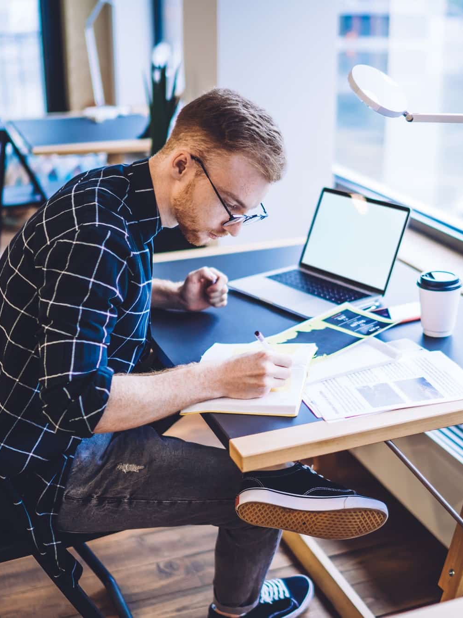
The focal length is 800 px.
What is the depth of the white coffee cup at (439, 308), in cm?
170.7
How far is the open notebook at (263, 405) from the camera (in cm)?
142.7
